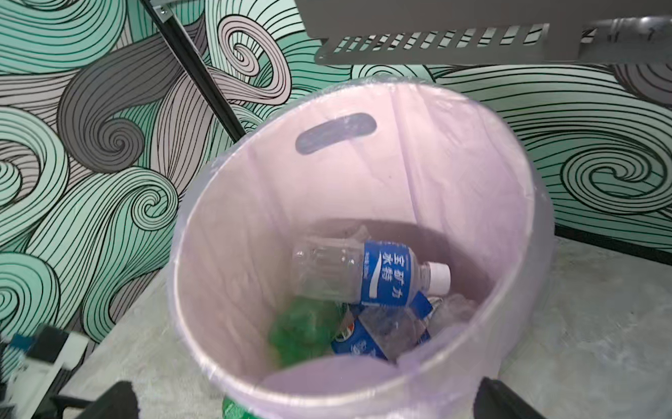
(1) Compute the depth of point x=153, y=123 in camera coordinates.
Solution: It's roughly 68.9 cm from the lens.
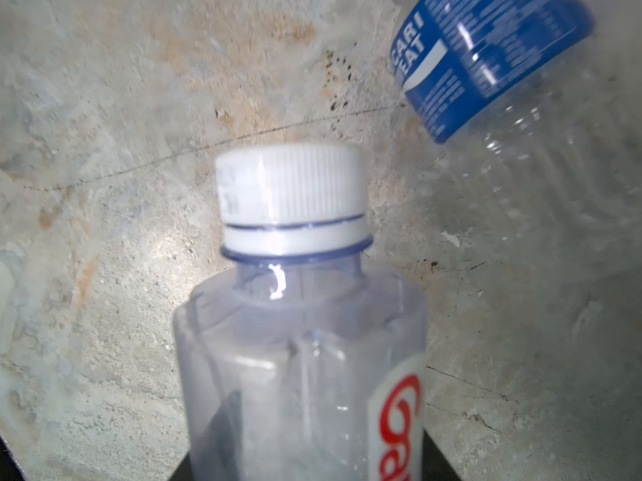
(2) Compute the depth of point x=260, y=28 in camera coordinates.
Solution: It's roughly 16.8 cm from the lens.
